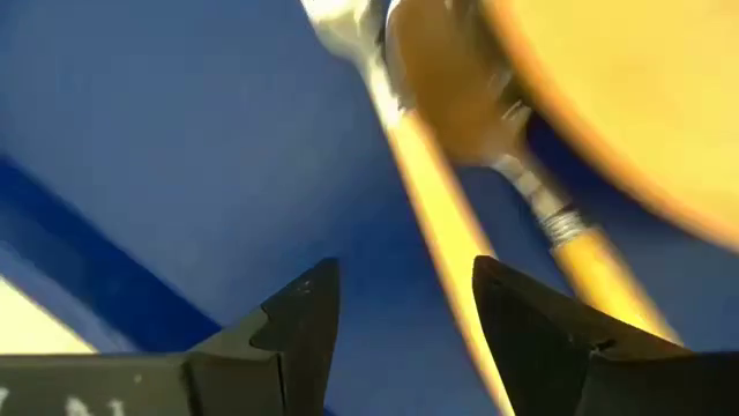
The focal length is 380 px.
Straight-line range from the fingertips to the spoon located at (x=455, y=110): 6 cm.
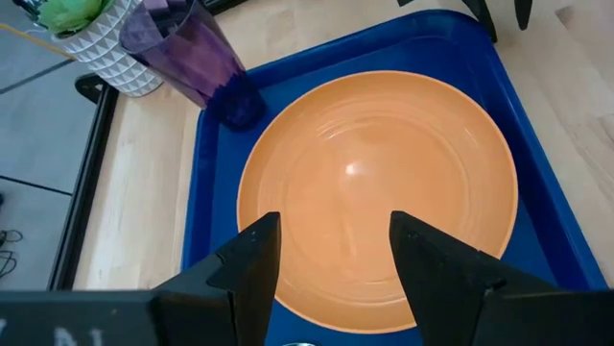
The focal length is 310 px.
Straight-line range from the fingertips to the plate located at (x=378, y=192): 19 cm.
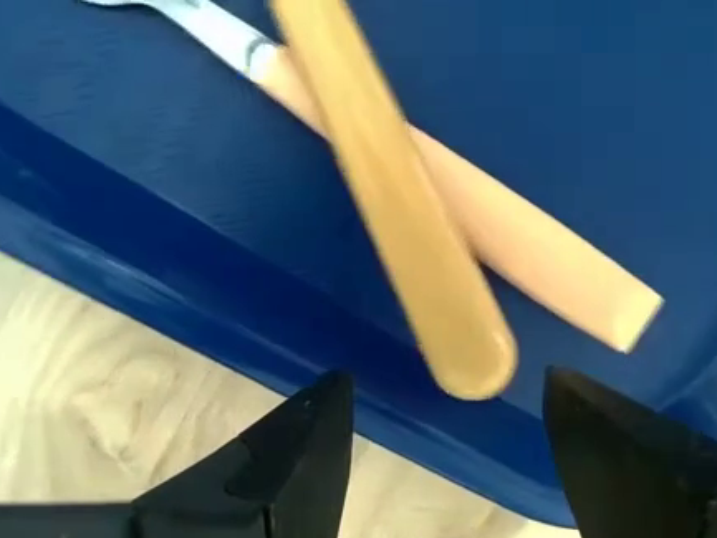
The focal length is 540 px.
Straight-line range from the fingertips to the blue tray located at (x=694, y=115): 10 cm.
